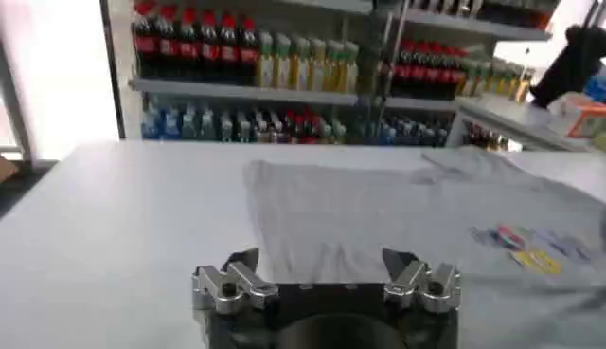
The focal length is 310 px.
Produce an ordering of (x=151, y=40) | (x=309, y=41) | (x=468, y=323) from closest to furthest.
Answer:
(x=468, y=323)
(x=151, y=40)
(x=309, y=41)

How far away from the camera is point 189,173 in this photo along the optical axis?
17.15 inches

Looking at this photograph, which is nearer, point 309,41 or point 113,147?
point 113,147

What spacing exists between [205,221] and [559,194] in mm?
576

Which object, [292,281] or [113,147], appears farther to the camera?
[113,147]

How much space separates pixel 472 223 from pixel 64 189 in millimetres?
507

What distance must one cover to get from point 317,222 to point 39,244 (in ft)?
0.891

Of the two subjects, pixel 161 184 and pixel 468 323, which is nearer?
pixel 468 323

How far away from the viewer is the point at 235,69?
47.44 inches

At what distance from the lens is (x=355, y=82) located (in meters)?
1.320

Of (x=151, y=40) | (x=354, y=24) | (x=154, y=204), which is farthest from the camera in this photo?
(x=354, y=24)

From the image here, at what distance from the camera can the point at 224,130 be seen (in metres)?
1.253

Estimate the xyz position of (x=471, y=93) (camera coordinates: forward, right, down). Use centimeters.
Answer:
(149.9, 80.7, -41.1)

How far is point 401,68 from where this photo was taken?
1.355 meters

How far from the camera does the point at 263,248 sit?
12.44 inches

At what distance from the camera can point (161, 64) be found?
112.8cm

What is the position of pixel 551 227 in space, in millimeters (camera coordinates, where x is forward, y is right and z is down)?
(431, 344, 67)

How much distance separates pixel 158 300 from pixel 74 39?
172.7 cm

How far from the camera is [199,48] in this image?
111.3cm

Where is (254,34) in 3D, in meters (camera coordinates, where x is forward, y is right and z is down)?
(1.175, -0.187, -0.542)

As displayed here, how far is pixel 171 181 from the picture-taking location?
1.342 feet

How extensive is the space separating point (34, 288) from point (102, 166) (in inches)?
8.48

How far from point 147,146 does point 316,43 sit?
36.97 inches
